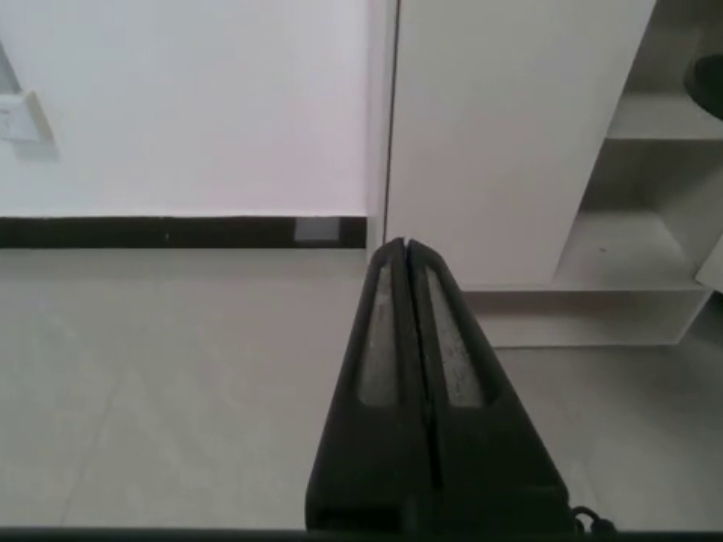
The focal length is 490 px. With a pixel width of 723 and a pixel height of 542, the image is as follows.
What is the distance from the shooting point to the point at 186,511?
495mm

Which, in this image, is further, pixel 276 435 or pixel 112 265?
pixel 112 265

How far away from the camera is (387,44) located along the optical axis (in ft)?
1.324

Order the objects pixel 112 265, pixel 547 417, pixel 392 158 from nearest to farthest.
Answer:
pixel 392 158 < pixel 547 417 < pixel 112 265

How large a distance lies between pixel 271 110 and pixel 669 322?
2.023 ft

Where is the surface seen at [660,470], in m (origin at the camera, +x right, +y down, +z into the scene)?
(0.337, 0.225, 0.541)

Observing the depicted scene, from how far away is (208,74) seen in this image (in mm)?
632

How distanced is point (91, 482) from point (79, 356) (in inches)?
7.19

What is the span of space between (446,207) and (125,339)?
0.457 metres

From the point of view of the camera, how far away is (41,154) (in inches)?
26.98

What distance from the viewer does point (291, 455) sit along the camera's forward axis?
543mm

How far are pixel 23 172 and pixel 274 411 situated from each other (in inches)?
19.88

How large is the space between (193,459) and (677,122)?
0.658 m

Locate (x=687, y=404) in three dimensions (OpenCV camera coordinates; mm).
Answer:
(413, 169, 608)

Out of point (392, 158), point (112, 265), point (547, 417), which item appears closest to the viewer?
point (392, 158)

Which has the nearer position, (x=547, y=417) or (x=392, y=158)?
(x=392, y=158)

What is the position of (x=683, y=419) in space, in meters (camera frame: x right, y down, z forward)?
(0.396, 0.183, 0.592)

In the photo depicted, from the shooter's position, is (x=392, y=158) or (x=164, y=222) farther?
(x=164, y=222)

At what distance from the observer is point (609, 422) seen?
58.7 cm

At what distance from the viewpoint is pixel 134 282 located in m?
0.727

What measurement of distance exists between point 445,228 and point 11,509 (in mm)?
534

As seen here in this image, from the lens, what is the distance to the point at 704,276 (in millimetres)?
572

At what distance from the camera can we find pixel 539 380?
0.628 meters
